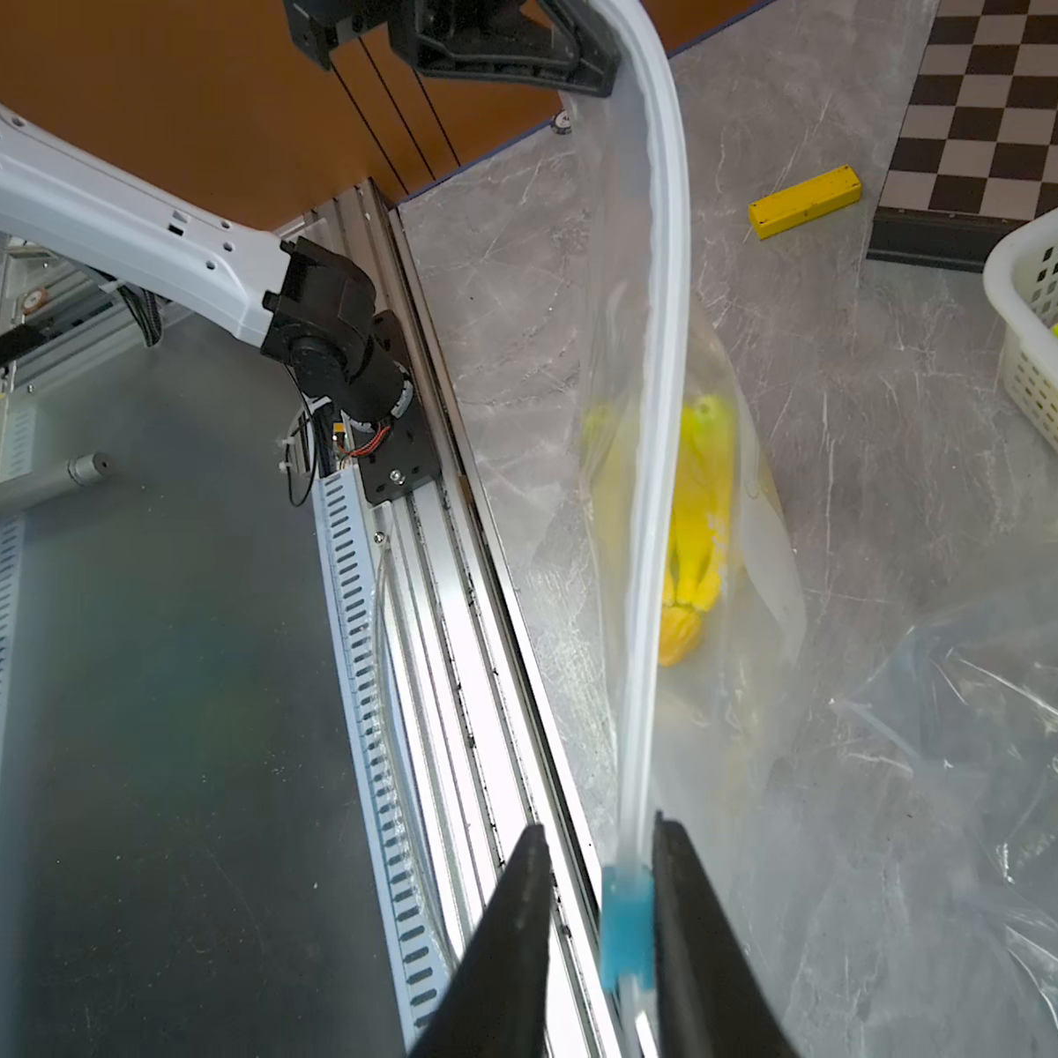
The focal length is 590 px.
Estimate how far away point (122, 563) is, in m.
0.577
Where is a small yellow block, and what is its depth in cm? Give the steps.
Position in the image: (828, 192)
Endpoints: (751, 223), (859, 180)
Size in the image = √((859 - 751)² + (223 - 180)²) = 116 px
Actual size ≈ 9.7 cm
Distance = focal length × actual size / size in the image = 590 × 9.7 / 116 = 49.3 cm
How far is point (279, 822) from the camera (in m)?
0.441
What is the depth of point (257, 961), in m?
0.408
